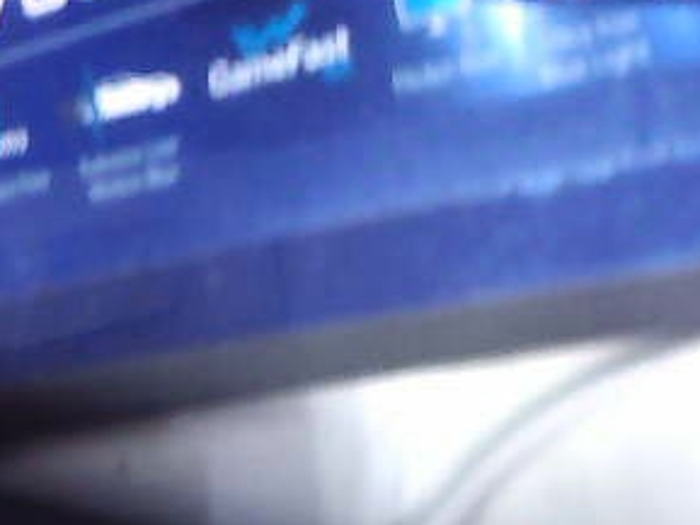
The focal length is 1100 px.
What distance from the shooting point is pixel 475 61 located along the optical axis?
10.3 centimetres

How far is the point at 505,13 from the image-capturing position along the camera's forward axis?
10.1cm

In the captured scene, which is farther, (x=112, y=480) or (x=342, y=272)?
(x=112, y=480)

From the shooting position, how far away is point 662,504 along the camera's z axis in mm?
103

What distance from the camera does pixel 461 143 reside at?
10.5 cm

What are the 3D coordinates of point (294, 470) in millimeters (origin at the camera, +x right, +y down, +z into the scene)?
(-6, 23, 125)

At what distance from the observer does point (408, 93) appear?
107 mm

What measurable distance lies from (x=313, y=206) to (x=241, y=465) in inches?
1.31

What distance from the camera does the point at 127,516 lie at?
0.139 m

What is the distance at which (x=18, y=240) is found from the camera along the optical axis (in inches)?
5.29

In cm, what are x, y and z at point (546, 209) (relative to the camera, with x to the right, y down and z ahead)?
(1.8, -0.5, 10.1)

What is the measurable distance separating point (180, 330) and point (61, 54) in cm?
3.4

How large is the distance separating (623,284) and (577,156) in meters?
0.013

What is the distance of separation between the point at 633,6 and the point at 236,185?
0.151ft

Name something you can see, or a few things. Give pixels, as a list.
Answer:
- Type-C charging cable [446,477]

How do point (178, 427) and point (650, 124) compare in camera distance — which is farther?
point (178, 427)

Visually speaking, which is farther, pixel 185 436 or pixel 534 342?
pixel 185 436

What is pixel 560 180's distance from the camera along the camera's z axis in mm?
100
